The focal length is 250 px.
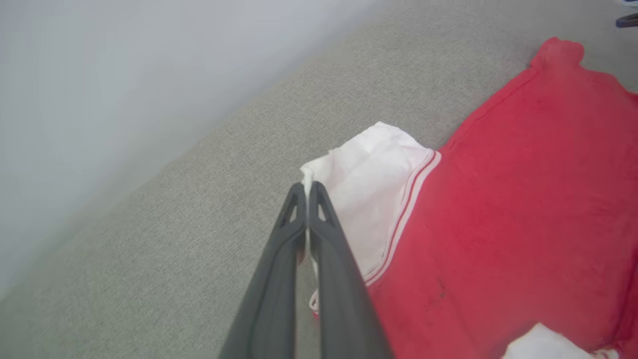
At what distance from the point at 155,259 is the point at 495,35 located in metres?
0.51

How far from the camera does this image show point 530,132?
255 mm

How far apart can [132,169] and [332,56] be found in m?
0.41

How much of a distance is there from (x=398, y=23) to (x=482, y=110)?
211mm

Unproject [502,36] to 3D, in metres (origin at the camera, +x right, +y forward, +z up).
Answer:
(0.259, 0.337, 0.190)

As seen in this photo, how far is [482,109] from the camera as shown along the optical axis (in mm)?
273

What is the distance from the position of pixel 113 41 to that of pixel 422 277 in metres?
0.46

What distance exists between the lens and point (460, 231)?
0.718 feet

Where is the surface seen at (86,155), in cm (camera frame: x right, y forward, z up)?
(-37.7, 38.2, 2.4)

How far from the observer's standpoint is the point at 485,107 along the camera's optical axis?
27.4 cm

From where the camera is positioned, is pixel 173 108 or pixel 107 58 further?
pixel 173 108

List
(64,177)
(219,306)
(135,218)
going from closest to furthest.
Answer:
1. (219,306)
2. (135,218)
3. (64,177)

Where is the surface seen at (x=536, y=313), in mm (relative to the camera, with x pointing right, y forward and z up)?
(173, 186, -114)

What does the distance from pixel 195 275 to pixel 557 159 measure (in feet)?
1.24

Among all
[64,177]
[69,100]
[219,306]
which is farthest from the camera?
[64,177]

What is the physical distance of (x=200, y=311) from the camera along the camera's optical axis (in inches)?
8.42

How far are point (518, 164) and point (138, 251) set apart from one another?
405mm

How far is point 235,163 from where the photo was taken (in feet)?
0.96

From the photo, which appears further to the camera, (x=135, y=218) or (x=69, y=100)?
(x=69, y=100)

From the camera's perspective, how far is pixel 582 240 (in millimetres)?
209

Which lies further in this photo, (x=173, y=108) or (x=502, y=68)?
(x=173, y=108)

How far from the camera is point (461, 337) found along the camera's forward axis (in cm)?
18.1

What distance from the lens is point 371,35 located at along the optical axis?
1.257 ft
